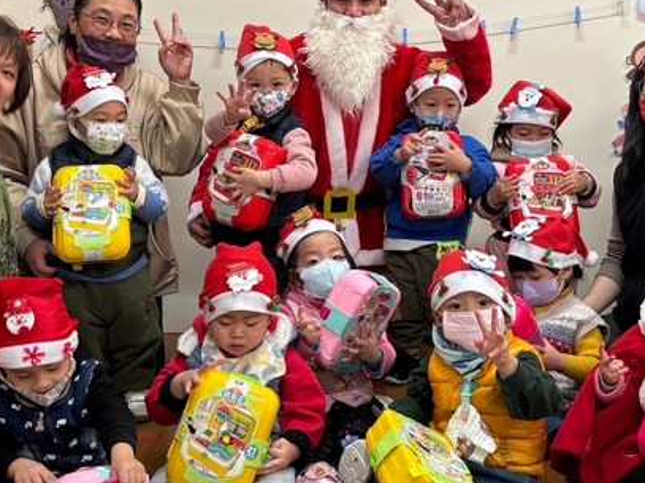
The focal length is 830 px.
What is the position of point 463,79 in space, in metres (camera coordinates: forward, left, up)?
(3.21, -0.55, 0.63)

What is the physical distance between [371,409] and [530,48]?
1.97m

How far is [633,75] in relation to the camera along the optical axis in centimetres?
292

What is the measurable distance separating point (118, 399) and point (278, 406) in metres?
0.40

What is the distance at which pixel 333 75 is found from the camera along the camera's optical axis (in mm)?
3117

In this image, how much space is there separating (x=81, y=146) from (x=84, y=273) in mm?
426

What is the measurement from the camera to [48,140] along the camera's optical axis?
9.99 feet

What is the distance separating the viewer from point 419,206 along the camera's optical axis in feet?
9.74

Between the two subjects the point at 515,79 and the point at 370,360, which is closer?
the point at 370,360

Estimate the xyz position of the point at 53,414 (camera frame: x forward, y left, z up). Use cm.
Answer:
(207, 66, -42)

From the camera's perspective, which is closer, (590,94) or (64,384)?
(64,384)

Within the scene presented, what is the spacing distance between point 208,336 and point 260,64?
42.4 inches

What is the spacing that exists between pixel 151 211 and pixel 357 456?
1127mm

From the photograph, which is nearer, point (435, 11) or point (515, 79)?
point (435, 11)

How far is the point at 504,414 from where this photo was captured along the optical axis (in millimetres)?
2139

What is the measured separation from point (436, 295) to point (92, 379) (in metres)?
0.91

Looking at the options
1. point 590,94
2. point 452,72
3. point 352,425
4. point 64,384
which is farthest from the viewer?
point 590,94

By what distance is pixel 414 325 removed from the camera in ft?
10.5

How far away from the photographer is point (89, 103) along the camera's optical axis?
2.68 m

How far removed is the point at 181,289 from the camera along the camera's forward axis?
4.05 meters

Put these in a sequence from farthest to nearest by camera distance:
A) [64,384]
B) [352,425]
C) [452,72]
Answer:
1. [452,72]
2. [352,425]
3. [64,384]

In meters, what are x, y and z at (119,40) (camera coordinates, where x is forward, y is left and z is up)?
(3.05, 0.75, 0.74)

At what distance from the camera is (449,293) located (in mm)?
2125
